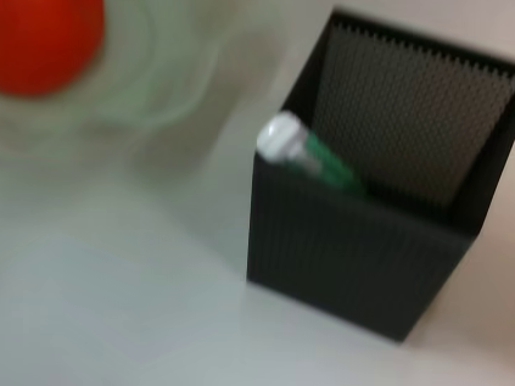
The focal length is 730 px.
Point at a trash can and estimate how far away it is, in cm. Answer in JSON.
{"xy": [423, 112], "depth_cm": 28.6}
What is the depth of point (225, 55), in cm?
39.4
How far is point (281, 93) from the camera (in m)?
0.380
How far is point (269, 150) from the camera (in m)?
0.238
